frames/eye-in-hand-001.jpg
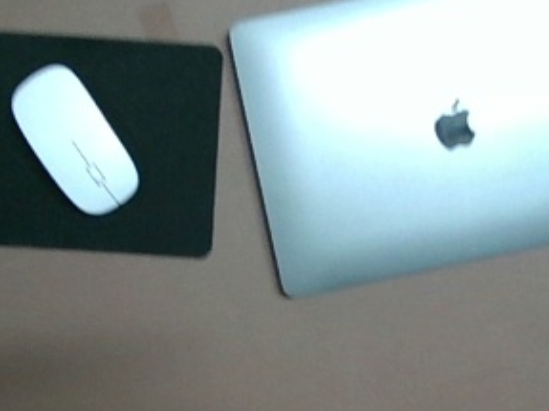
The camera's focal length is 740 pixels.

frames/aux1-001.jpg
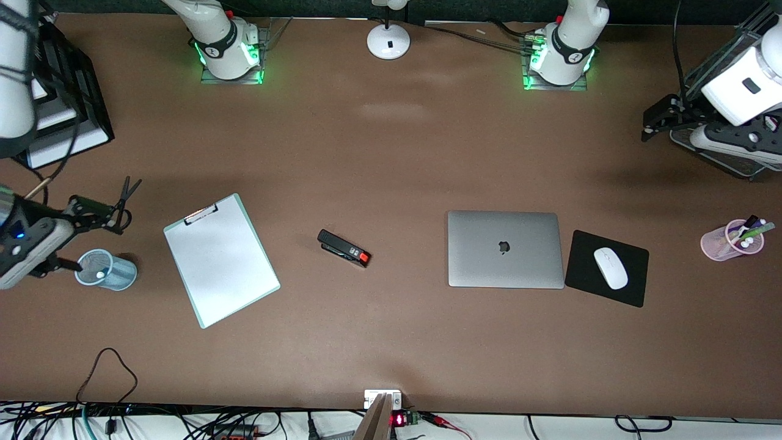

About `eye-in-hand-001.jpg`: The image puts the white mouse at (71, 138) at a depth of 54.7cm.
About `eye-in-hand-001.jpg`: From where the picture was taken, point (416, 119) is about 57.1cm away.
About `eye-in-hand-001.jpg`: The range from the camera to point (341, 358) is 58.6cm.
